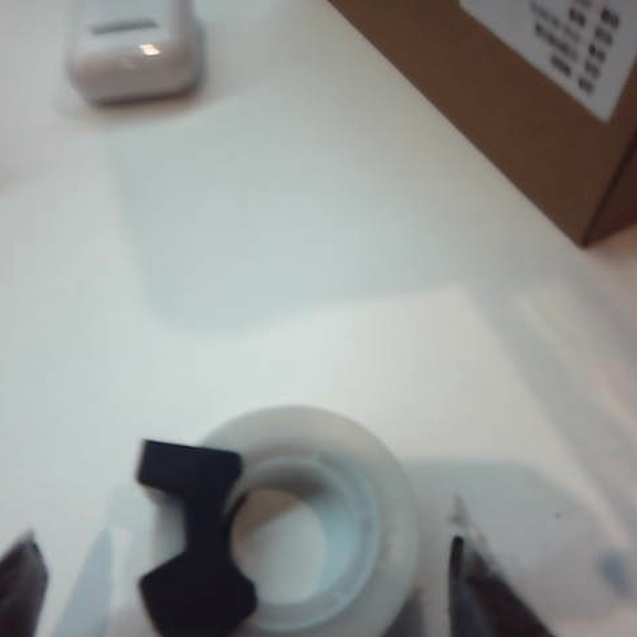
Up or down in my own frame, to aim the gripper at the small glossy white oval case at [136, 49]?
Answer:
The gripper should go up.
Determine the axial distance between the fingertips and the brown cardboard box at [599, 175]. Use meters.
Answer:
Still 0.078 m.
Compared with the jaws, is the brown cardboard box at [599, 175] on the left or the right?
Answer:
Right, that's it.
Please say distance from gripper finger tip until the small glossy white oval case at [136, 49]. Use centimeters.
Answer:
About 16.2 cm straight-line.
